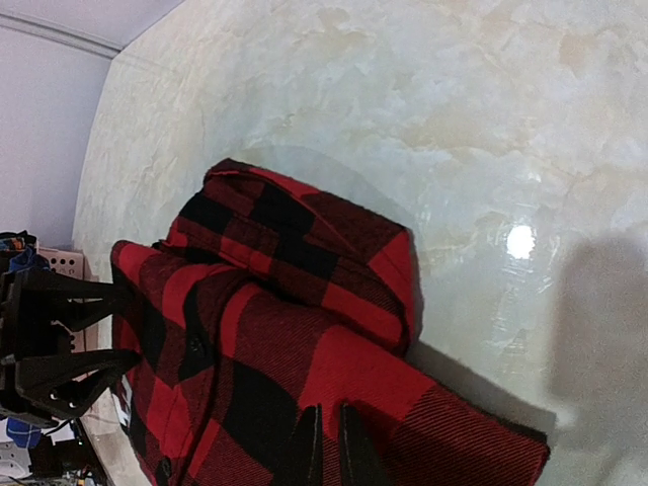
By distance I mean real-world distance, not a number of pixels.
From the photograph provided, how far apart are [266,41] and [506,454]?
25.3 centimetres

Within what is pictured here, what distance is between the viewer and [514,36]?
0.359 ft

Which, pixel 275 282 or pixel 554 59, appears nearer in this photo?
pixel 554 59

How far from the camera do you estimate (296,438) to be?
74 millimetres

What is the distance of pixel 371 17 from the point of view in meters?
0.15

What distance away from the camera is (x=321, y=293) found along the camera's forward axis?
143mm

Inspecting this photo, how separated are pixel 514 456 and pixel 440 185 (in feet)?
0.32

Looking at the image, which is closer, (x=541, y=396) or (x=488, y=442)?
(x=488, y=442)

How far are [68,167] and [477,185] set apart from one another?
726mm

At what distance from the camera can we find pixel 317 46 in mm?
177

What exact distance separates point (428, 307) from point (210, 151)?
0.18 m

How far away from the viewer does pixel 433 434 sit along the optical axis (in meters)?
0.08

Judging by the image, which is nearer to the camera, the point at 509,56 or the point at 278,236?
the point at 509,56

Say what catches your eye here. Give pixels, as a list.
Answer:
- shirt [305, 304]

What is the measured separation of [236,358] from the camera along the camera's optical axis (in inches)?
5.44

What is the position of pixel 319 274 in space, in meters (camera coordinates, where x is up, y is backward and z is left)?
(-0.014, -0.146, 0.003)

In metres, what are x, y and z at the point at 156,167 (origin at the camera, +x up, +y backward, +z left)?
(0.070, -0.294, 0.159)

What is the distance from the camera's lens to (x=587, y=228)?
93 millimetres
